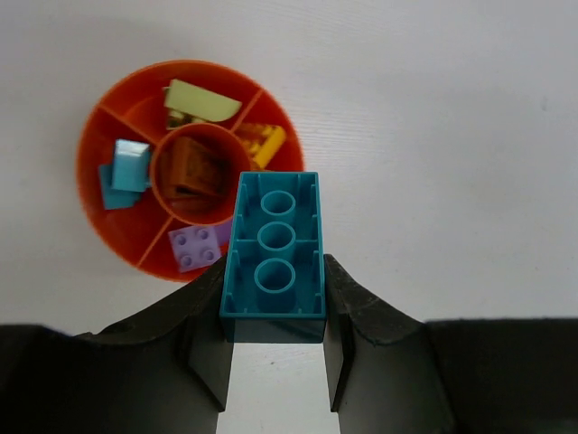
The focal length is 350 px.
The nearer to the camera, of the surface at (160, 332) and the surface at (234, 136), is the surface at (160, 332).
Measured from the camera, the farther of the surface at (151, 92) and the surface at (507, 48) is the surface at (507, 48).
The distance from the camera to the surface at (426, 287) is 0.433 m.
Of the surface at (389, 200) and the surface at (141, 268), the more distant from the viewpoint is the surface at (389, 200).
The straight-line distance between the surface at (426, 287) and the surface at (389, 200) is 0.124 m.
